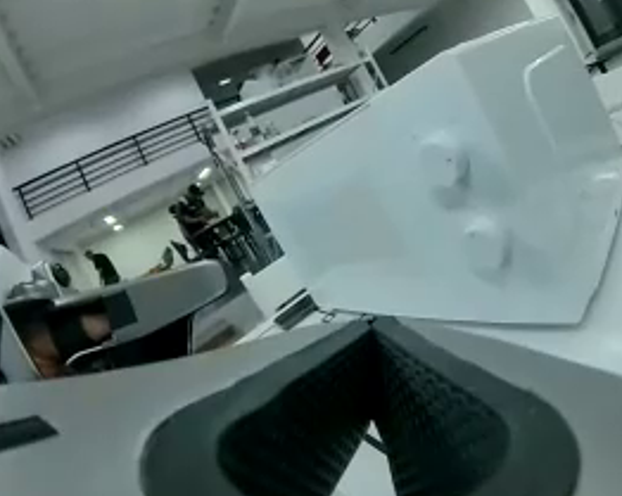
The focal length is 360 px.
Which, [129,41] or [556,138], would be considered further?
[129,41]

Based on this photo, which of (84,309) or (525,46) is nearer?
(84,309)

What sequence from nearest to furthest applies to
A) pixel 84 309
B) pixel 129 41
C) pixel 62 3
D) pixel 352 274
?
pixel 84 309 < pixel 352 274 < pixel 62 3 < pixel 129 41

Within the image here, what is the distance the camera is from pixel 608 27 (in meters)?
2.965

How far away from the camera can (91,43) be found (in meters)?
2.587

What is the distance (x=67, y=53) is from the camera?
2533 millimetres

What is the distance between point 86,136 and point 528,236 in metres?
6.511

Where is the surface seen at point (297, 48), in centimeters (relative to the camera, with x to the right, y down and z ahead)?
(-23.8, -254.7, 419.0)

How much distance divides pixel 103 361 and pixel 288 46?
4.835m

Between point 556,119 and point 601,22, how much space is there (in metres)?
5.091

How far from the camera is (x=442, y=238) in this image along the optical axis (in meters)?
0.309

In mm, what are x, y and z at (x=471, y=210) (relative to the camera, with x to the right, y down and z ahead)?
(124, -26, 262)

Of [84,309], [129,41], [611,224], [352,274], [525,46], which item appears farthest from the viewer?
[129,41]

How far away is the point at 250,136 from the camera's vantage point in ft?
10.390

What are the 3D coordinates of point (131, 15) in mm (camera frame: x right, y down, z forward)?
(-1586, -1817, 2488)

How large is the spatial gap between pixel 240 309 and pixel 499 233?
3416mm

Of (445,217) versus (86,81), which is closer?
(445,217)

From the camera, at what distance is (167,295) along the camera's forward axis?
211 mm

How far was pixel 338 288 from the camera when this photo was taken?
55.4cm

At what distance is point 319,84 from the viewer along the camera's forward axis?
3.406 metres

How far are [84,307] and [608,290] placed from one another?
1.295 ft

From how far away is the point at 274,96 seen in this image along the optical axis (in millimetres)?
3118

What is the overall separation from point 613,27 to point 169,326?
539.5 cm
